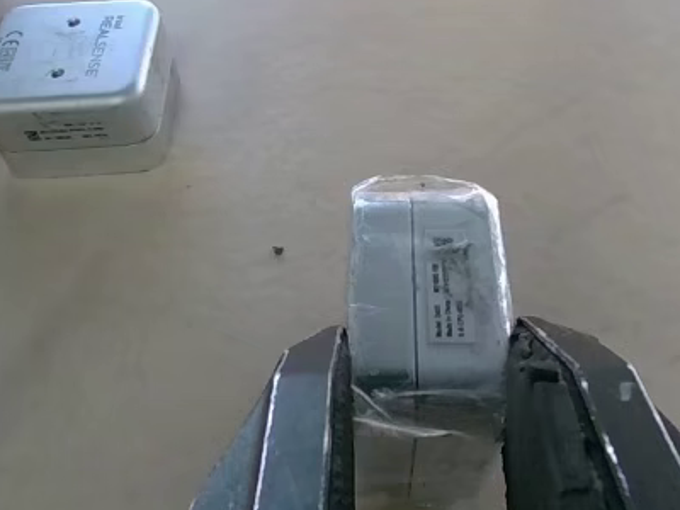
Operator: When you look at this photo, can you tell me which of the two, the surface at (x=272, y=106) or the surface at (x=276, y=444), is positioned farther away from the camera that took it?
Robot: It's the surface at (x=272, y=106).
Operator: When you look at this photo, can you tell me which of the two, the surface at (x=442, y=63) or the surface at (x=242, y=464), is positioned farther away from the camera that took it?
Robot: It's the surface at (x=442, y=63).
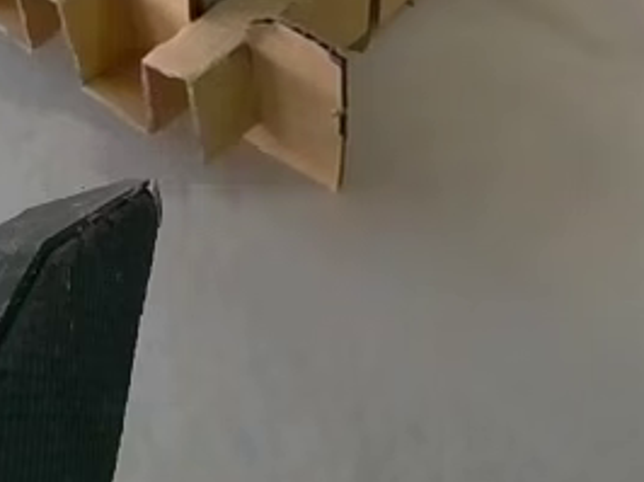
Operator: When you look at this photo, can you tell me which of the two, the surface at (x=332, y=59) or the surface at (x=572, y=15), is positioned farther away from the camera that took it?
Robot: It's the surface at (x=572, y=15).
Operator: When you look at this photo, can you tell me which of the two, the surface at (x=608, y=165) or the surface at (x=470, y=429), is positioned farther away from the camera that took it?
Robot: It's the surface at (x=608, y=165).
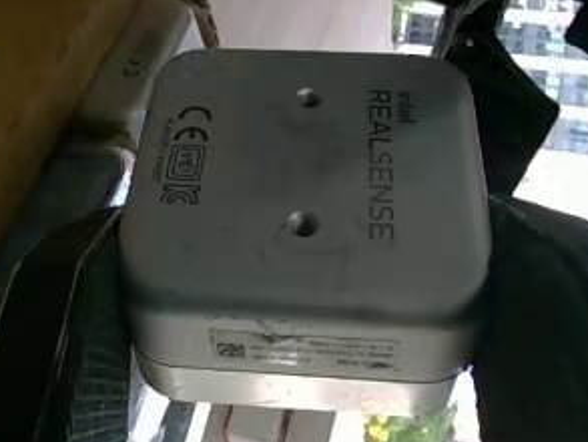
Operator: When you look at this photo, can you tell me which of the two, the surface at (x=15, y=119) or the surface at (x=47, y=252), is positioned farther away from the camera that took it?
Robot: It's the surface at (x=15, y=119).
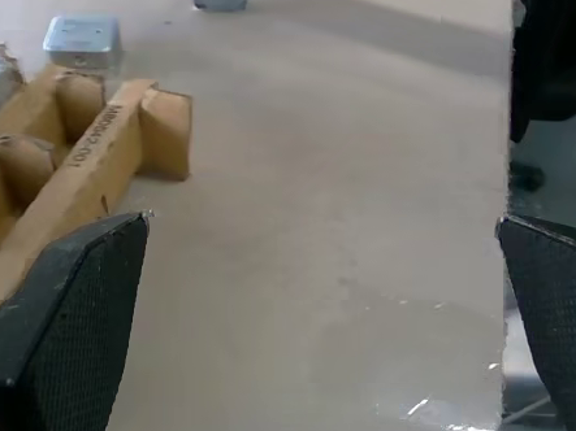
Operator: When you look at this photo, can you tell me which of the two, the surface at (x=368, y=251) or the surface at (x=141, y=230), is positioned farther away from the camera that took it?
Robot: It's the surface at (x=368, y=251).
